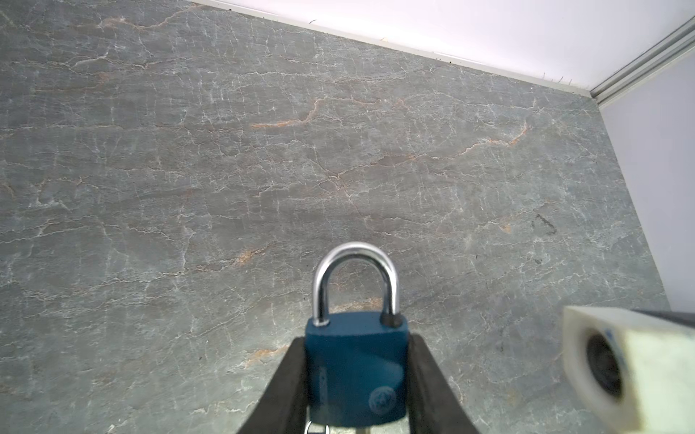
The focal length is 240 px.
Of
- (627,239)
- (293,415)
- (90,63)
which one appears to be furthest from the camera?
(627,239)

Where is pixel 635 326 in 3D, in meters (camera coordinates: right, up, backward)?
(0.091, -0.034, -0.078)

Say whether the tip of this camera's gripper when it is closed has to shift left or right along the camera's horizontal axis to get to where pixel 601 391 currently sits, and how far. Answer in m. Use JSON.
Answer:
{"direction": "right", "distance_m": 0.092}

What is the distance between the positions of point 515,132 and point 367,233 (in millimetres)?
349

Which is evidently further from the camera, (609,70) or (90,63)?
(609,70)

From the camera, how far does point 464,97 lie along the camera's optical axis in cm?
44.7

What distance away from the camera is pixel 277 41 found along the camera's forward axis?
388mm

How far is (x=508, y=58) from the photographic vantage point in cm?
49.5

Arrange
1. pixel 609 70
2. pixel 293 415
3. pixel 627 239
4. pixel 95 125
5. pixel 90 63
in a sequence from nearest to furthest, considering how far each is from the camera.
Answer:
pixel 293 415 < pixel 95 125 < pixel 90 63 < pixel 627 239 < pixel 609 70

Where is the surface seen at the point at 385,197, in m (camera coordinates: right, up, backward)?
(0.048, 0.022, -0.350)

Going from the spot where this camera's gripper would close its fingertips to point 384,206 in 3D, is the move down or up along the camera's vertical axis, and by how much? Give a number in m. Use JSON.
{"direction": "up", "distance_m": 0.060}

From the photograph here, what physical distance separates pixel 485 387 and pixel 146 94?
554 millimetres

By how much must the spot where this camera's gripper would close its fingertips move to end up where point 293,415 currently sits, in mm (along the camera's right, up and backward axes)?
(-15, 1, 30)

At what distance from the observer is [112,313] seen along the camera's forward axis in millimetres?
243

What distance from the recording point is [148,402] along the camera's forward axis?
22.9 cm

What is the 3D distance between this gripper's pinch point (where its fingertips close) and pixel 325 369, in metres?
0.01

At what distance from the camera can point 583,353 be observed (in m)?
0.10

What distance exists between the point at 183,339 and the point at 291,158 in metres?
0.23

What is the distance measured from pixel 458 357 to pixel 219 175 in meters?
0.37

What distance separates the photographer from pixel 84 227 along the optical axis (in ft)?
0.85

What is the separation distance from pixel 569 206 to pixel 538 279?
0.16 metres

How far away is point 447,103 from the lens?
432mm

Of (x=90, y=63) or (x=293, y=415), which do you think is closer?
(x=293, y=415)

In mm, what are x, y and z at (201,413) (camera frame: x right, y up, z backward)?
(-145, -181, -235)

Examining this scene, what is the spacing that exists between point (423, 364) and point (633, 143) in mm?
711

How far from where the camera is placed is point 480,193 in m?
0.39

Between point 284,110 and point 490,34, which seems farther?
point 490,34
